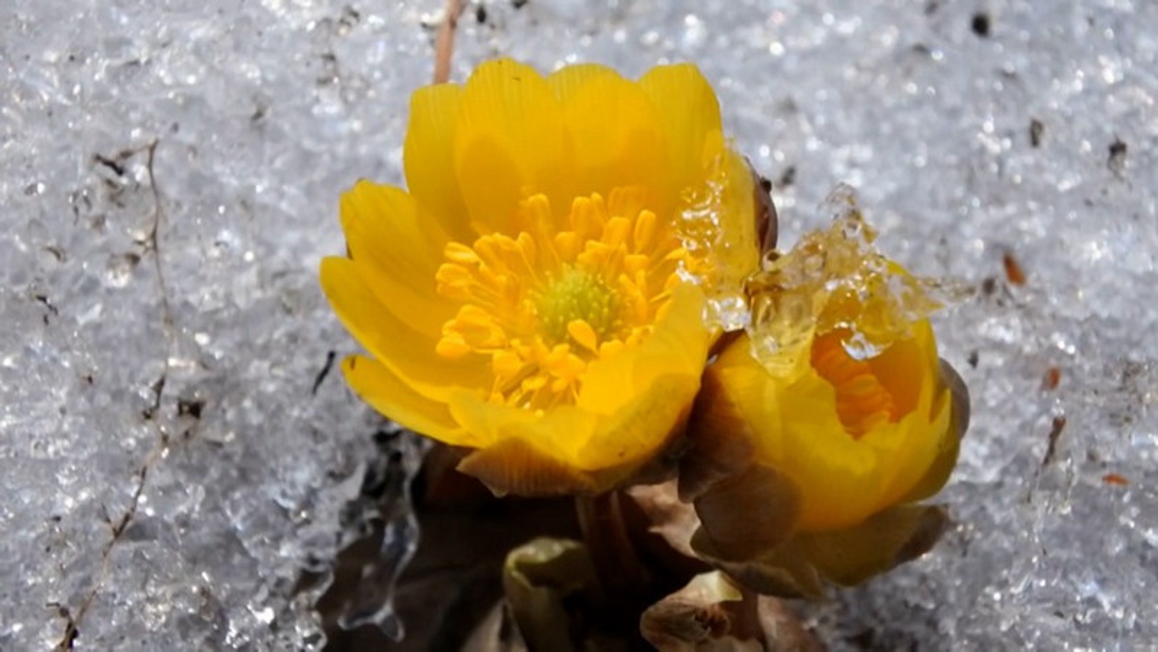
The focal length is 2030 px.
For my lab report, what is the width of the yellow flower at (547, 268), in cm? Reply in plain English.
Around 3.4 centimetres across.
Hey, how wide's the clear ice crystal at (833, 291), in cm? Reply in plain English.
About 1.2 centimetres across.
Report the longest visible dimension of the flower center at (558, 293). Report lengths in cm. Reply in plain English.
I'd say 2.1 centimetres.
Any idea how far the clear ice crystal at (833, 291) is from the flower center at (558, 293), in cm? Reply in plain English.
~2.2 centimetres
